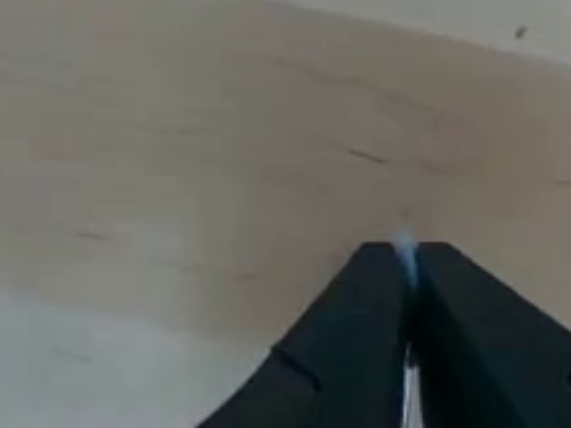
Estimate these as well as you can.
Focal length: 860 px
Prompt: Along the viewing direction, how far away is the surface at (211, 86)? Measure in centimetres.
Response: 9.6 centimetres

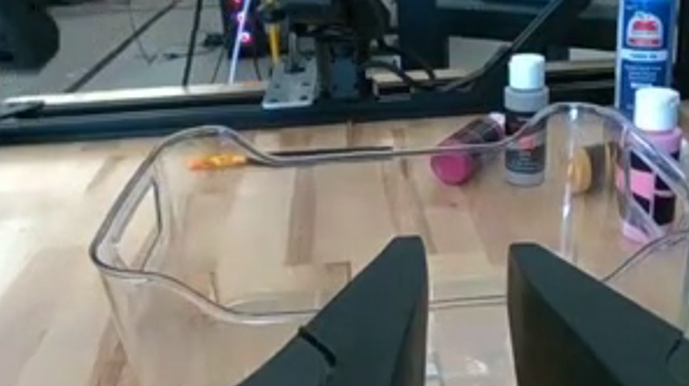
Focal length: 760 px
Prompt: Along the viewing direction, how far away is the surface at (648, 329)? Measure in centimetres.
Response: 7.5 centimetres

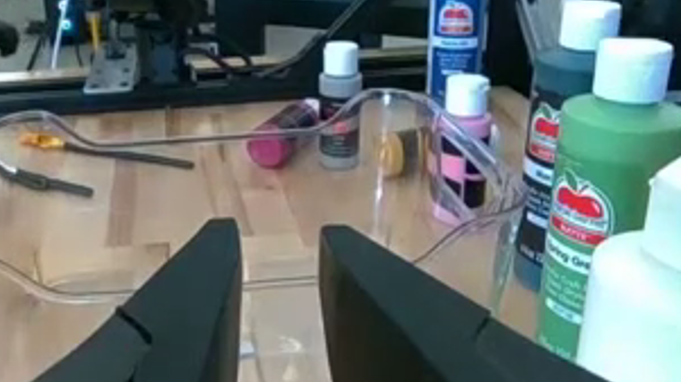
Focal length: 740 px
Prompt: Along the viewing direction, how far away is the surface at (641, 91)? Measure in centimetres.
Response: 32.7 centimetres

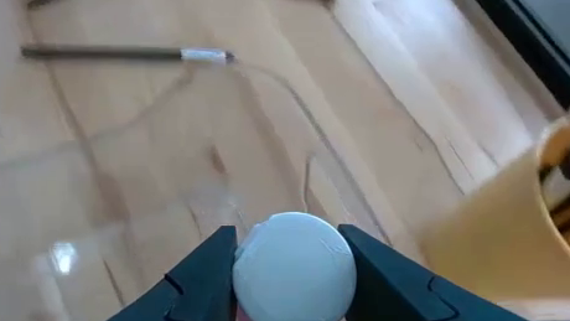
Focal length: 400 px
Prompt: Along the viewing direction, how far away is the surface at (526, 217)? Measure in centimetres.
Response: 17.0 centimetres

